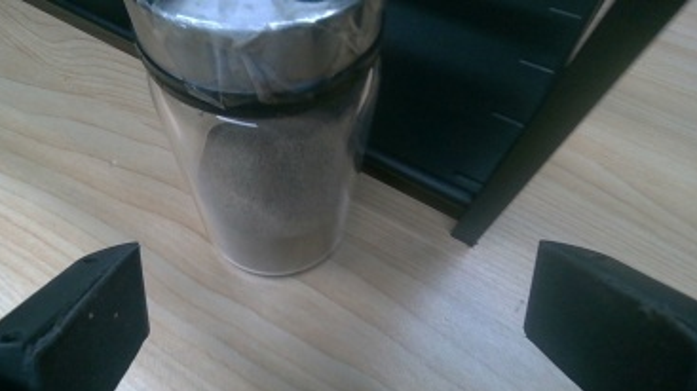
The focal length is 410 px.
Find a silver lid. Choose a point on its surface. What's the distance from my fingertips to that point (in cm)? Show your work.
Where the fingertips would meet: pixel (328, 251), depth ≈ 11.2 cm
Silver lid: pixel (259, 48), depth ≈ 7.2 cm
Ahead = object depth - fingertip depth = 7.2 - 11.2 = -4.0 cm
Right of the fingertips ≈ -1.5 cm
Down from the fingertips ≈ -3.8 cm
Straight-line distance = √(ahead² + right² + down²) = √((-4.0)² + (-1.5)² + (-3.8)²) = 5.7 cm
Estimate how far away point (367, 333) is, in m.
0.151
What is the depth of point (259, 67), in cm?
7.5
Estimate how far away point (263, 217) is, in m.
0.121
